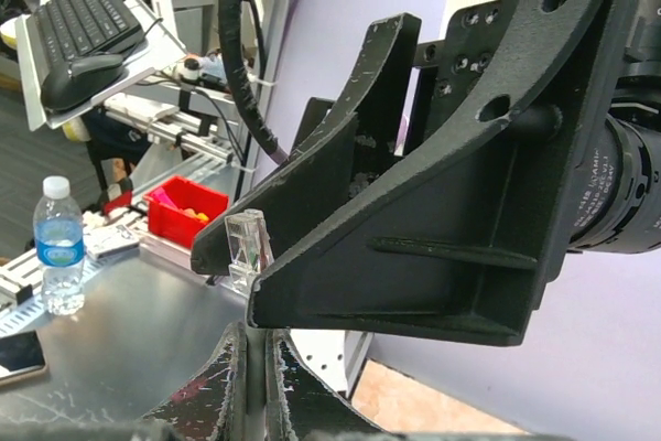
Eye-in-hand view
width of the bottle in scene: 61 mm
